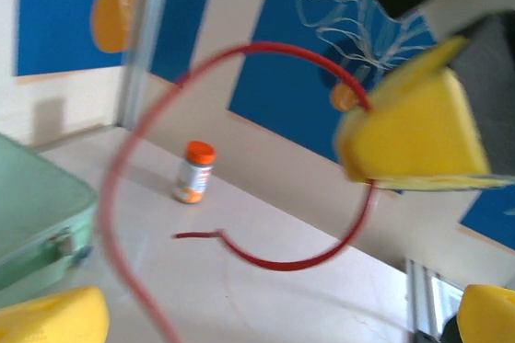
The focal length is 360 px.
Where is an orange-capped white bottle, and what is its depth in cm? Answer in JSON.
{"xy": [188, 188], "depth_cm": 65.2}
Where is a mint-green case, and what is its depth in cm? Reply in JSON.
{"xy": [37, 207], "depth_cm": 41.1}
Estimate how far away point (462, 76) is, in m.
0.107
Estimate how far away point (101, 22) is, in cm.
69.1
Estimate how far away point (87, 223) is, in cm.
45.6
